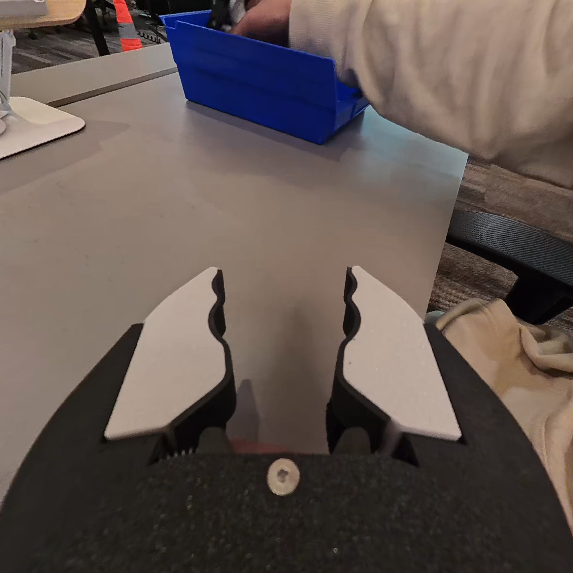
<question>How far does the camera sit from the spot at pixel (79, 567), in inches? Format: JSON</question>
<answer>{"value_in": 1.5}</answer>
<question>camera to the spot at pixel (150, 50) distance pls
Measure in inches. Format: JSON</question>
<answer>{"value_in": 25.4}</answer>
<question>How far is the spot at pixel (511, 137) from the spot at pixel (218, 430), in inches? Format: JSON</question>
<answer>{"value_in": 15.2}</answer>
